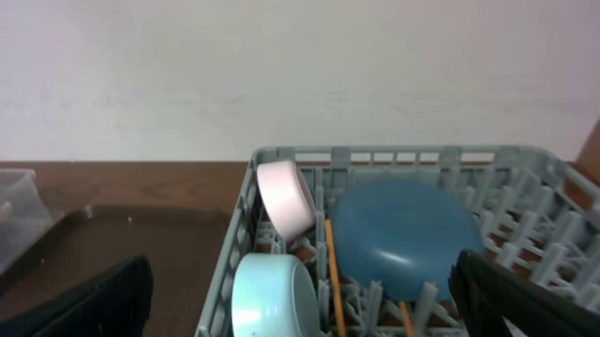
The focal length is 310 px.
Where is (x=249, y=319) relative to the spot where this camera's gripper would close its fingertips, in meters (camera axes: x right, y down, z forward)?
(-0.038, 0.090, 0.152)

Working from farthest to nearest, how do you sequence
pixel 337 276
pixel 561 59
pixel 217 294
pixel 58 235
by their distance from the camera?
pixel 561 59 → pixel 58 235 → pixel 337 276 → pixel 217 294

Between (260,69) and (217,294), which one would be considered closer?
(217,294)

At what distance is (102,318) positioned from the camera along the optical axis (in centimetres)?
7.2

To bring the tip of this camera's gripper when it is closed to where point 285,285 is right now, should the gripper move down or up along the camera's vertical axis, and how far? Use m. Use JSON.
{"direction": "down", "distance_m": 0.069}

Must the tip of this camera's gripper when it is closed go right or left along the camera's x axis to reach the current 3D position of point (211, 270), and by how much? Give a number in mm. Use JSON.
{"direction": "left", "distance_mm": 121}

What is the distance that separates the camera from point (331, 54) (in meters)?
0.555

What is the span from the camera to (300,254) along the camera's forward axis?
1.460ft

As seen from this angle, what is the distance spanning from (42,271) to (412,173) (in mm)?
596

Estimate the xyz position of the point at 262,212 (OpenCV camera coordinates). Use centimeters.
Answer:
(-5.9, 7.6, 51.2)

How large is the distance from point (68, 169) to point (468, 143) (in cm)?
87.2

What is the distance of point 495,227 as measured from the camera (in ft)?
1.534

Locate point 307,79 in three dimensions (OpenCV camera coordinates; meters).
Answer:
(0.019, -0.168, 0.581)

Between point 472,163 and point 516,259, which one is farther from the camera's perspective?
point 472,163

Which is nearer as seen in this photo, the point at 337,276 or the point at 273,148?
the point at 337,276

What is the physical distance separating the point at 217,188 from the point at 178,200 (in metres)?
0.076

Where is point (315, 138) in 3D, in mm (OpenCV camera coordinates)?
(39, -61, 645)

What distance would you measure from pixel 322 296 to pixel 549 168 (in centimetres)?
42.9

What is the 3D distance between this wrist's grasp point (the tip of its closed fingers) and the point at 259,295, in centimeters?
18.0

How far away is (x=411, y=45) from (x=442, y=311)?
1.415 feet

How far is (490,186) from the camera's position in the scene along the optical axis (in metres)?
0.543

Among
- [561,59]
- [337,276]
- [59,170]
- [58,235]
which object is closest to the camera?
[337,276]

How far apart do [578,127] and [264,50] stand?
643 mm

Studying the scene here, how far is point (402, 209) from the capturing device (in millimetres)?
384

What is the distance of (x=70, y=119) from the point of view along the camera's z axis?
0.647 m

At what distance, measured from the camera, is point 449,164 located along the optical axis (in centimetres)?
52.6

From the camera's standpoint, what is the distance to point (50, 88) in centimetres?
61.2
